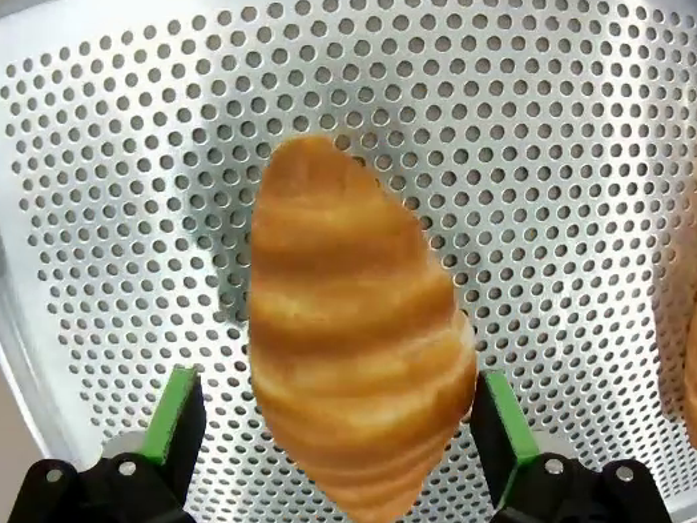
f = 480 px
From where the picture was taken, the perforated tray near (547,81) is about 138 millimetres away.
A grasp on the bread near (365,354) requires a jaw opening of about 60 millimetres.
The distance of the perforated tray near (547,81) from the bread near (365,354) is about 101 millimetres.
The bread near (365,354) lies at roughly 118 millimetres from the camera.
